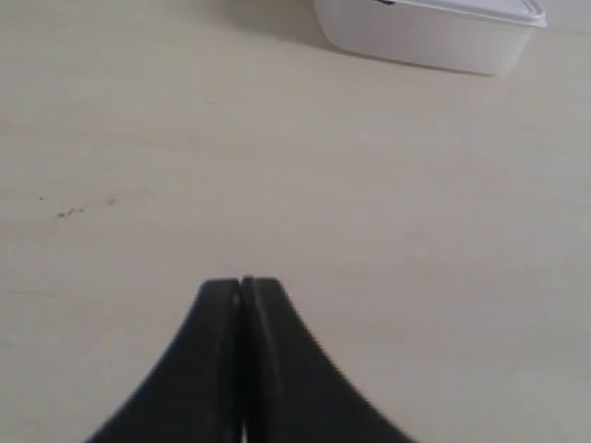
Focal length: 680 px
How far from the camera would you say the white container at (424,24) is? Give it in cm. Roughly 56.6 centimetres from the viewpoint.
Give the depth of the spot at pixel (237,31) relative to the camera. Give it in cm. About 56.9 centimetres from the camera.
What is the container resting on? The container is resting on a pale, wood-like surface.
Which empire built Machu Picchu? The Inca Empire
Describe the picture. A dark gripper points across a mostly bare, light wooden-looking surface with a few small dark marks, and a white container is partly visible at the top right.
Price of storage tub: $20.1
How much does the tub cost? $20.1
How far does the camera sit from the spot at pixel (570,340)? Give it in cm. About 39.3 centimetres from the camera.
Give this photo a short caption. Gripper facing a nearly empty tabletop
